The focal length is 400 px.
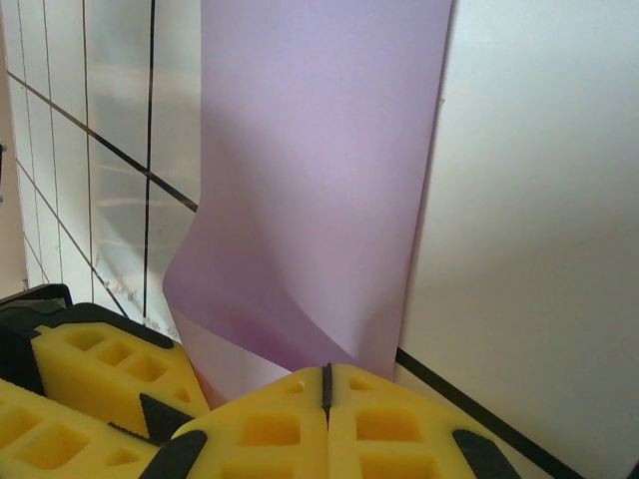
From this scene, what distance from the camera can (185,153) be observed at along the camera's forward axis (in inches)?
6.31

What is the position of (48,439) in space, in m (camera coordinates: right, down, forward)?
(-0.061, 0.044, 0.087)

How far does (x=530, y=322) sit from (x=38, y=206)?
0.491 m

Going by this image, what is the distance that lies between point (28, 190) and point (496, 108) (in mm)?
528

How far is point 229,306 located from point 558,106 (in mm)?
119

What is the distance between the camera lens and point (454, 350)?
0.084 m

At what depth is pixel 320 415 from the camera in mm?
68

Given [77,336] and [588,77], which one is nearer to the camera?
[588,77]

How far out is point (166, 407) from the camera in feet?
0.340

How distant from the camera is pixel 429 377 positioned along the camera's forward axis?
3.53 inches

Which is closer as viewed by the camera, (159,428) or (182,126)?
(159,428)

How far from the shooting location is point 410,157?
0.280 feet

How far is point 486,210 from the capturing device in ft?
0.247

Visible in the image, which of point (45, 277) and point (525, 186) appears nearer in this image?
point (525, 186)

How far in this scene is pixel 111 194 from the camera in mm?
236

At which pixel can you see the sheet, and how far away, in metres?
[319, 169], 0.106 metres

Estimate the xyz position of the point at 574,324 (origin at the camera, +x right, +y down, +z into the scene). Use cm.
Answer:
(4.4, 1.4, 6.7)

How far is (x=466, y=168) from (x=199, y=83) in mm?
109
